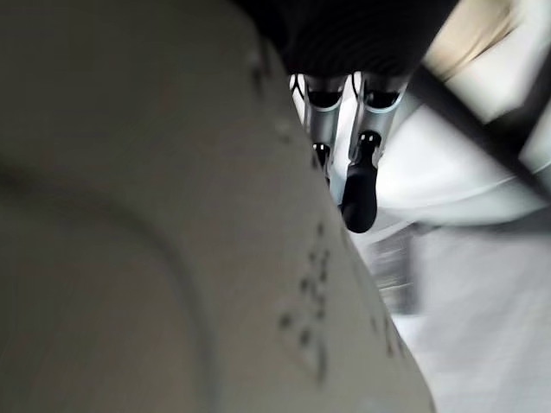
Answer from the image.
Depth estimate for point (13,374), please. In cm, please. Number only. 3.2
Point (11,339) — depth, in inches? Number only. 1.2
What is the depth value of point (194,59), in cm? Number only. 3.9
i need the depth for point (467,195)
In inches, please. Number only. 22.4
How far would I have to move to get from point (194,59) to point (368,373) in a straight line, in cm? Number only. 7.1
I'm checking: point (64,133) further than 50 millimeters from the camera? No
